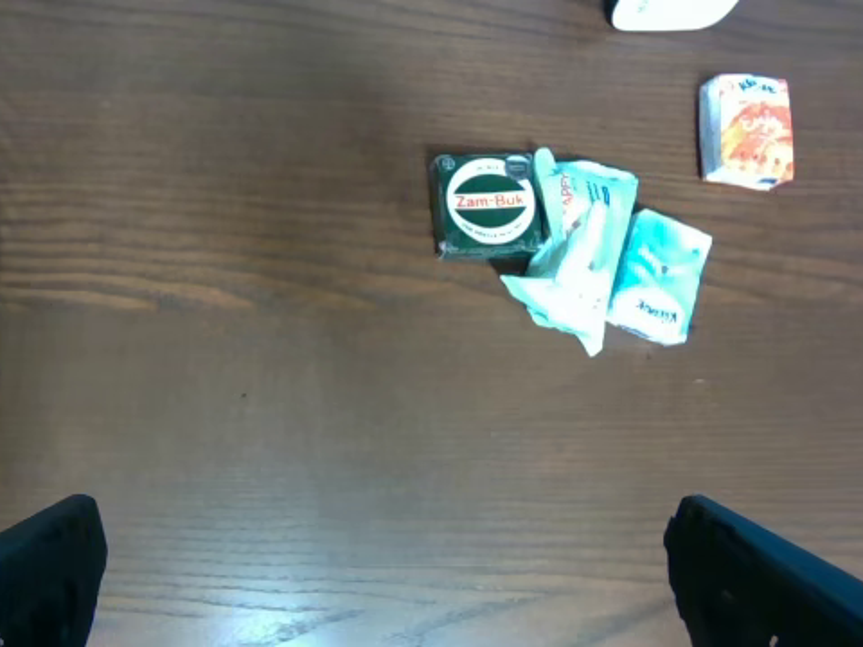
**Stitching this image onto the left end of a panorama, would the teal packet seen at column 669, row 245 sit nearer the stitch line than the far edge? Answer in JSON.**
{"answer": "yes"}

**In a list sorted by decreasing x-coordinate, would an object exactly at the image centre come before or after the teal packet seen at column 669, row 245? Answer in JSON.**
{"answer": "after"}

